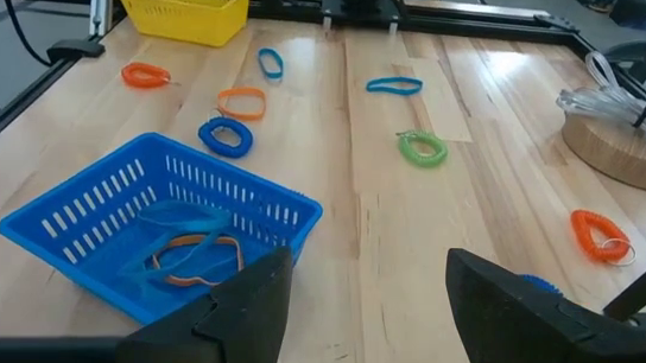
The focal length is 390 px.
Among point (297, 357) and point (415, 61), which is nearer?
point (297, 357)

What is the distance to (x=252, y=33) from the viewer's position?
58.7 centimetres

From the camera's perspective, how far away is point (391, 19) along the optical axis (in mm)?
611

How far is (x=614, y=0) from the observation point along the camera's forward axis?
11.330 ft

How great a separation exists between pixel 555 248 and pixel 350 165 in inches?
7.52

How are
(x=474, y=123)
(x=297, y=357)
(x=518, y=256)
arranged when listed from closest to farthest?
(x=297, y=357), (x=518, y=256), (x=474, y=123)

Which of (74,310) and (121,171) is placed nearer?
(74,310)

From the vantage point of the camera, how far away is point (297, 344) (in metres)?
0.24

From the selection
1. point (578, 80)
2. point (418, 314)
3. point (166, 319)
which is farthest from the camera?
point (578, 80)

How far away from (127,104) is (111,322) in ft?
0.86

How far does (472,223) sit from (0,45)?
2880 mm

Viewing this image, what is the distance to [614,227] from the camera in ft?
1.04

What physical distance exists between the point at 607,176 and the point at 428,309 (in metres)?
0.27

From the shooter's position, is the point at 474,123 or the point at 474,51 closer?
the point at 474,123

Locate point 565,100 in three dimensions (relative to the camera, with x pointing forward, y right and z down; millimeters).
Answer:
(410, 267, -89)

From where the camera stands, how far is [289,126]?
16.30 inches

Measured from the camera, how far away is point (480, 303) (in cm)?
8.3

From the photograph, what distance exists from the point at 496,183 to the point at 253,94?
0.28m

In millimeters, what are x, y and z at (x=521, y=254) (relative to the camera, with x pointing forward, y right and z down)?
(300, 161, 59)

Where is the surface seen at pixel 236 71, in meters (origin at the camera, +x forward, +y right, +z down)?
(0.496, -0.108, -0.138)

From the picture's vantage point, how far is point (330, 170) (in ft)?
1.19

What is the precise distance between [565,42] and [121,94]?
2.251 feet

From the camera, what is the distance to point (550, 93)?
0.51m
